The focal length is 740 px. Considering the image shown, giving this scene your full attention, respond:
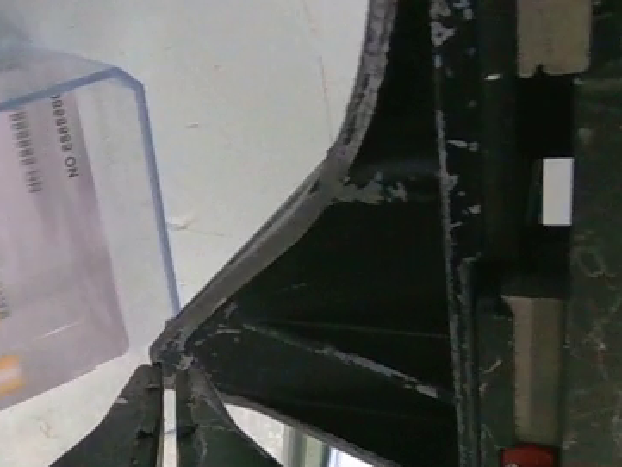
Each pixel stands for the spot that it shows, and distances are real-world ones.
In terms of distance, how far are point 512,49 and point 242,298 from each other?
78 mm

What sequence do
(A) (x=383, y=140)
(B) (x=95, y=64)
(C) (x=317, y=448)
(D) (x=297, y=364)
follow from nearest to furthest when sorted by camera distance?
1. (A) (x=383, y=140)
2. (D) (x=297, y=364)
3. (B) (x=95, y=64)
4. (C) (x=317, y=448)

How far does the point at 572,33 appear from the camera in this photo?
91 mm

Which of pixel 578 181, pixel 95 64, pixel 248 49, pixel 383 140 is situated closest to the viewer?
pixel 578 181

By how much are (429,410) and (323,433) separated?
0.025m

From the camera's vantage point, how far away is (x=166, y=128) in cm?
22.7

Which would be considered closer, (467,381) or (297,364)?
(467,381)

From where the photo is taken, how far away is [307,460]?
0.314 metres

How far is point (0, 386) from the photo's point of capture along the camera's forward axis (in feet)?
0.615

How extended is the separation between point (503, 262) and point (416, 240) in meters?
0.020

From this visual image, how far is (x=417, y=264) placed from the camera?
13.5 cm

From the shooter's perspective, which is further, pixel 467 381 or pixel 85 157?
pixel 85 157

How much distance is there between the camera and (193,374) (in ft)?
0.443

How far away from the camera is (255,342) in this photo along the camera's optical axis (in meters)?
0.160

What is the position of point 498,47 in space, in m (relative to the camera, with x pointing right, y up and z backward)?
(0.022, 0.023, -0.099)

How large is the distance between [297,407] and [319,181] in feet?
0.189

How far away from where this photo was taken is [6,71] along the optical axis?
0.614 ft

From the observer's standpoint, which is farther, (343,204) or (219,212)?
(219,212)

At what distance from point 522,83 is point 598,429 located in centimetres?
5.0

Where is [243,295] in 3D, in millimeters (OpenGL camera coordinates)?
(-14, -13, -155)

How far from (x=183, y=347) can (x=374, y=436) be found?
4.8 centimetres

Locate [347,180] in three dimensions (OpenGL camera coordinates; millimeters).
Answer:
(5, 9, -128)

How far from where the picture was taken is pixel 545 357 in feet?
0.371
